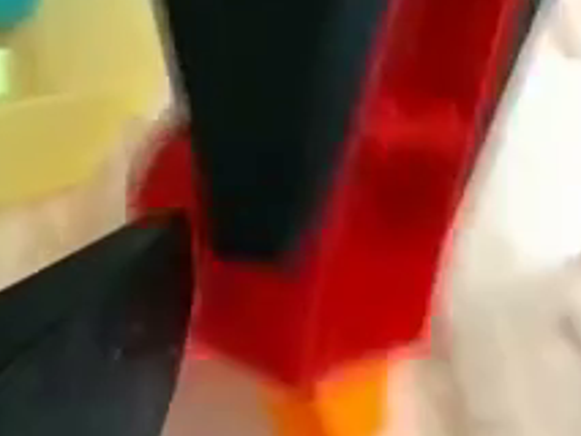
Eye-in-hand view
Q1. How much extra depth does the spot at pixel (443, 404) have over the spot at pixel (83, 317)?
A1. 251 mm

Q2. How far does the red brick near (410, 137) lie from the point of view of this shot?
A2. 117 mm

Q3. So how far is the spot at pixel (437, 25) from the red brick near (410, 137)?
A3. 16 mm

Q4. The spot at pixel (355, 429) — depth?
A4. 285 mm

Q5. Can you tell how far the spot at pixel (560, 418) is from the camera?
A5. 350 mm

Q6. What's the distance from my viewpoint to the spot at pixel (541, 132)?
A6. 440 mm

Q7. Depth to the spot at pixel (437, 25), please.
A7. 118 mm

